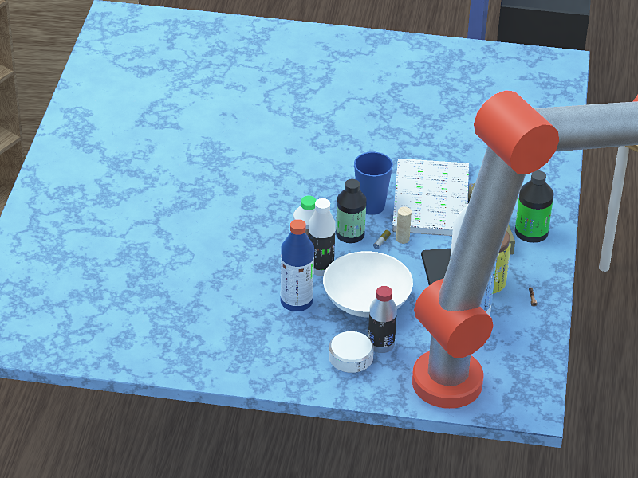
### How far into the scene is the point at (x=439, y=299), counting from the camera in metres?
About 3.35 meters.

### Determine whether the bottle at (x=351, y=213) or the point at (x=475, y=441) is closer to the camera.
The bottle at (x=351, y=213).

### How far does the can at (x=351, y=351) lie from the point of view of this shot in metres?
About 3.51 meters.

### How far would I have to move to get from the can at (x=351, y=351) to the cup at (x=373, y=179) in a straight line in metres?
About 0.44 meters.

